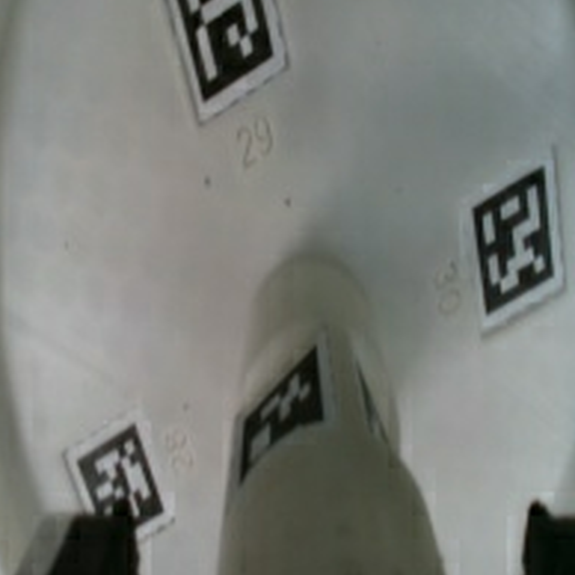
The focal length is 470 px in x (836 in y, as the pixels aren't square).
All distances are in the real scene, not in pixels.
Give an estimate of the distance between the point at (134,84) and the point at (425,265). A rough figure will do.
~8 centimetres

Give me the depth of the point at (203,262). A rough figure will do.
~13 centimetres

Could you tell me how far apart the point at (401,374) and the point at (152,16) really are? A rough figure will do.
~9 centimetres

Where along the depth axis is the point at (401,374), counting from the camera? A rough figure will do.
~14 centimetres

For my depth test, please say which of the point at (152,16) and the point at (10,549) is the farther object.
the point at (10,549)

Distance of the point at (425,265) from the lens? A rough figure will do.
~13 centimetres

